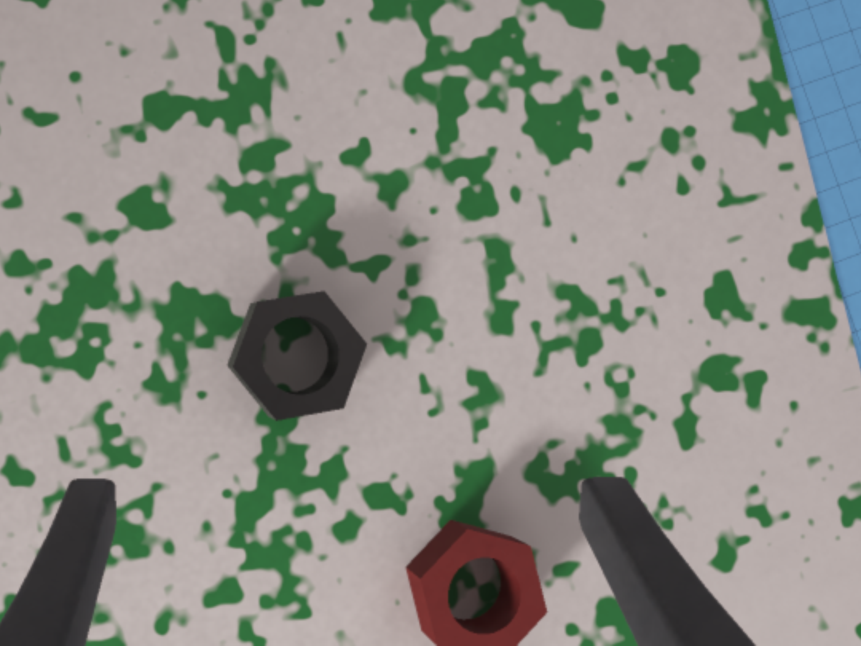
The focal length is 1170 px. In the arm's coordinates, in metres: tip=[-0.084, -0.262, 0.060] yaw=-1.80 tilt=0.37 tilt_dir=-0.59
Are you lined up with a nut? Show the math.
Nut: at (337, 361)
Where the gripper would land: (264, 441)
Offset right in the image ≈ 0.014 m
Offset up in the image ≈ 0.018 m
Image right, in the arm's axes = (cos(yaw), sin(yaw)) = (cos(-1.80), sin(-1.80)) = (-0.227, -0.974)
Image up, in the arm's axes = (-sin(yaw), cos(yaw)) = (0.974, -0.227)
Move = offset right × image right + offset up × image up = 0.014 × (-0.227, -0.974) + 0.018 × (0.974, -0.227) = (0.014, -0.018) m
Goal = tip + move = (-0.084, -0.262) + (0.014, -0.018) = (-0.070, -0.280) m
Distance to move = √(0.014² + (-0.018)²) = 0.023 m
Lined up (within 0.02 m)? 0.023 ≥ 0.02, so no
